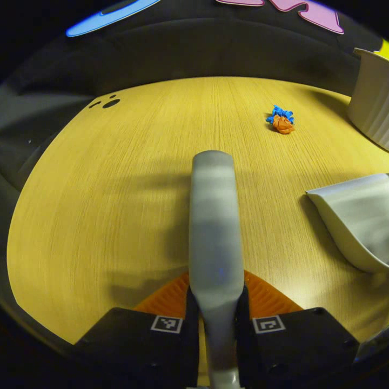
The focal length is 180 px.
In camera coordinates, the broom at (214, 226) has a depth of 11.7 cm.
Out of the spot at (345, 284) and the spot at (226, 101), the one further from the camera is the spot at (226, 101).
The broom at (214, 226) and the spot at (105, 111) are 44.5 cm apart.
In this image, the depth of the spot at (105, 111) is roughly 36.3 cm.
Measured from the camera, the spot at (138, 117) is 30.7 cm away.
The distance from the spot at (184, 77) to the spot at (79, 254) is 56.3 cm.
Judging by eye, the spot at (214, 170) is 14.3 cm from the camera.
The real-world distance between the spot at (226, 101) and the spot at (138, 117) is approximately 17.9 cm.
